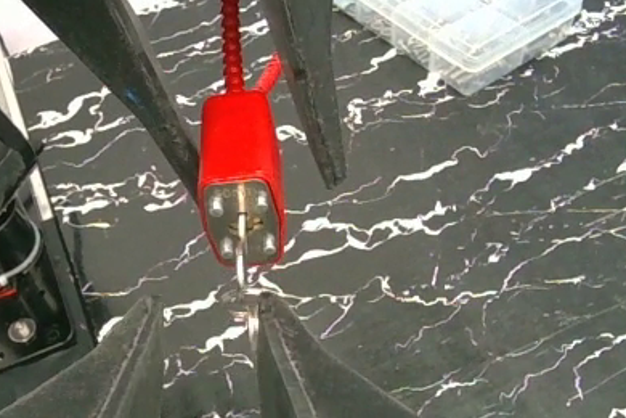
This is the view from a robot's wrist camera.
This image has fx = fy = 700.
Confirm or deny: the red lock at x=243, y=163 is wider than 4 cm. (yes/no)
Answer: No.
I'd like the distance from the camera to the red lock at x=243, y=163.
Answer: 15.7 cm.
